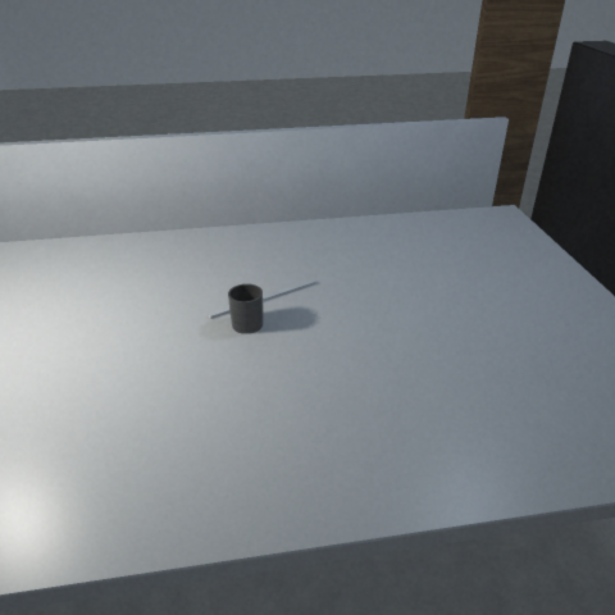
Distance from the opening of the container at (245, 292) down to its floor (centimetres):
6 cm
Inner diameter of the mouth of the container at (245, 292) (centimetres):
5 cm
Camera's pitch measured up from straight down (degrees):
56 degrees
